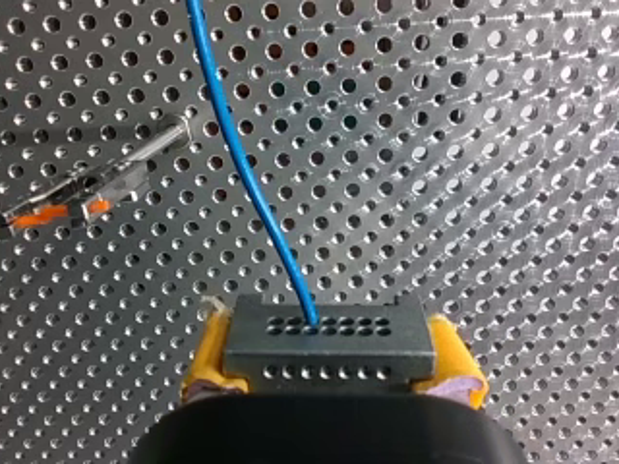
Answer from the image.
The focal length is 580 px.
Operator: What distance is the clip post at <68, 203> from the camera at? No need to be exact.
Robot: 19 cm.
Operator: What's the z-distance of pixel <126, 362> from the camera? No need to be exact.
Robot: Roughly 40 cm.
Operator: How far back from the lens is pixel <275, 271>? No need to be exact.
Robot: It's about 37 cm away.
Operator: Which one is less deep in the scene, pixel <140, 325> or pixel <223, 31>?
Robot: The closer one is pixel <223, 31>.
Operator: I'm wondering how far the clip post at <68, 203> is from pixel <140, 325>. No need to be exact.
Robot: ~21 cm
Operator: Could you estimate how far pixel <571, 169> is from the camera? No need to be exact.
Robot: Approximately 34 cm.
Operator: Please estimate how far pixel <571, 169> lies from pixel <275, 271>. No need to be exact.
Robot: That's roughly 19 cm.
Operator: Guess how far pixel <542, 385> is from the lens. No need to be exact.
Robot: Depth: 39 cm.
